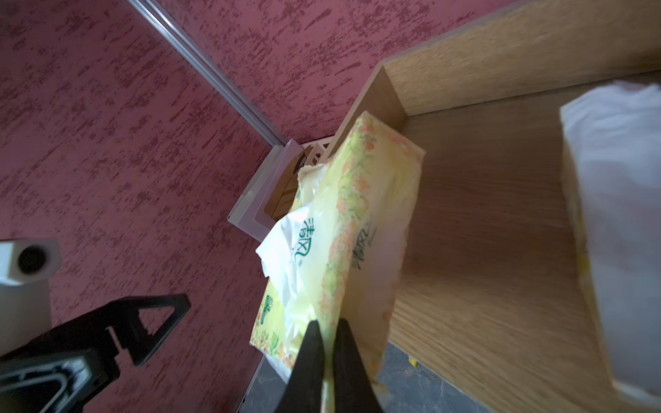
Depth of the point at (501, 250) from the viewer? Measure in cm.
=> 17.3 centimeters
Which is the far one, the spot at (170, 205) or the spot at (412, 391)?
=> the spot at (170, 205)
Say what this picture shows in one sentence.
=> A dark gripper holds a soft, pale yellow printed package beside a light wooden box or shelf, with a reddish-pink wall behind.
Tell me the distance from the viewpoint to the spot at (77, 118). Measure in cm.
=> 46.8 centimeters
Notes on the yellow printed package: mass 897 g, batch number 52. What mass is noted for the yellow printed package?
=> 897 g
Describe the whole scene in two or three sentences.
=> The view is tilted, with a mottled reddish-pink wall filling the left and top. A pale yellow and white package with dark green writing is in front of a dark gripper, next to a light wooden compartment. Another white package is at the right edge, and part of a white and black device shows at the lower left.
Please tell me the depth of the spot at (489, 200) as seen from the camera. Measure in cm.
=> 19.7 centimeters
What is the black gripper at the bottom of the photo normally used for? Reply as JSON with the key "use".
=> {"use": "grasping and holding objects"}
